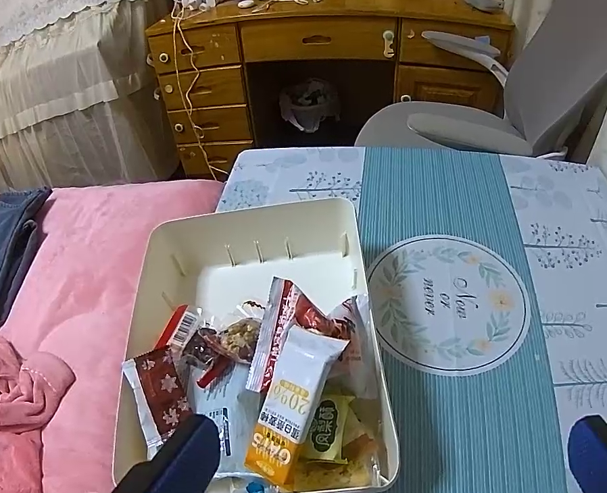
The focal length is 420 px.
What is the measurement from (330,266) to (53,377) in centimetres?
51.1

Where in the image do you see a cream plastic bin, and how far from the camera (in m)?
(284, 229), 0.502 m

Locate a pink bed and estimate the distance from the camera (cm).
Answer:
(75,276), 75.3 cm

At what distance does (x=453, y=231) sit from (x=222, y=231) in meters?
0.303

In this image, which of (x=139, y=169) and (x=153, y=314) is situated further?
(x=139, y=169)

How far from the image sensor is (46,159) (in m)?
1.509

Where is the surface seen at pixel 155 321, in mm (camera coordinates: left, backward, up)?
(170, -448, -79)

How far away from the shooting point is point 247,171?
67.7 cm

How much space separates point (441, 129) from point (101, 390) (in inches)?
28.12

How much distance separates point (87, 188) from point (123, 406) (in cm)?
78.1

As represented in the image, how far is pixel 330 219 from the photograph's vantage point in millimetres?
493

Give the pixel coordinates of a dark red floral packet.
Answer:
(159,394)

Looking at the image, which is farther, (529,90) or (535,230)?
(529,90)

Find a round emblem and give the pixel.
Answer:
[450,306]

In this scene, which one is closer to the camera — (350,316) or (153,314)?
(350,316)

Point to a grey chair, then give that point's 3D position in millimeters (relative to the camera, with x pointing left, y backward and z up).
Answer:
[535,87], at (-510, -808, 391)

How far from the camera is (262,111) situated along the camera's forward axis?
152.5 cm

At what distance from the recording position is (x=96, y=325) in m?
0.674

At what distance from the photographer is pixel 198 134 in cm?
150.5

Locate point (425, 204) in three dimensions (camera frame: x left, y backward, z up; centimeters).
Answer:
(-17.4, -58.1, 6.3)

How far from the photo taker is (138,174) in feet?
5.097

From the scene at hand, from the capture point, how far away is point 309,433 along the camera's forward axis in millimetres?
309
